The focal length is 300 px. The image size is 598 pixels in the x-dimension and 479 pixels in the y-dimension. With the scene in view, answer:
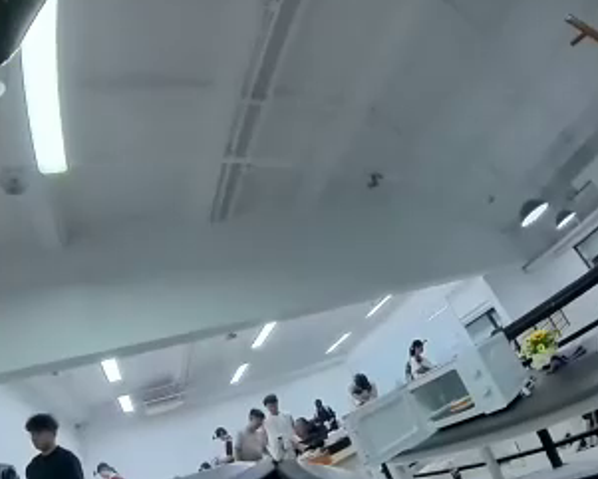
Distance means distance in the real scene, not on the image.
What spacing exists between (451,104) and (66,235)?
4.39m

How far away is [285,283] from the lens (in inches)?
122.36

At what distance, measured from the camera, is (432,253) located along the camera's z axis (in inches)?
177.91

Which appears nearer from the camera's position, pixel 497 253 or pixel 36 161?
pixel 36 161

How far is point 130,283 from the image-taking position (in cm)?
245.7

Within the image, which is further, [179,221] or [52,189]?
[179,221]

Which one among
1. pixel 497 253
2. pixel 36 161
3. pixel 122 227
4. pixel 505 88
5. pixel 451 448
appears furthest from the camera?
pixel 497 253

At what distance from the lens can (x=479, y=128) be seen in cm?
392.5

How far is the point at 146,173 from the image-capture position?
101.45 inches

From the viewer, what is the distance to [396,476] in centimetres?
108.6

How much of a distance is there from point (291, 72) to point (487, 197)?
169.75 inches

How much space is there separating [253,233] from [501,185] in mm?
4514

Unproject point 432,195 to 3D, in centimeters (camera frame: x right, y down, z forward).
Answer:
(213.5, -76.4, 479.1)

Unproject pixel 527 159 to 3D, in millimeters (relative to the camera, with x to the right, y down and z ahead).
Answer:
(3961, -1584, 4740)

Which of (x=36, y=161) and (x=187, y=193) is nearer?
(x=36, y=161)

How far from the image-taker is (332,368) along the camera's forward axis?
6.02m

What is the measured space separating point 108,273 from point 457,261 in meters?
4.83

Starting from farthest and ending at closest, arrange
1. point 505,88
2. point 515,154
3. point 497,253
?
1. point 497,253
2. point 515,154
3. point 505,88

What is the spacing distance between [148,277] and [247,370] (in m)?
4.00

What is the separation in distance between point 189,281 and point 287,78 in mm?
2040

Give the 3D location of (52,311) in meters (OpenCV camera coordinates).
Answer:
(-2.046, 0.483, 2.013)

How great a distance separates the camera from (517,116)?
3.91 metres

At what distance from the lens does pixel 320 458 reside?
1.66 m
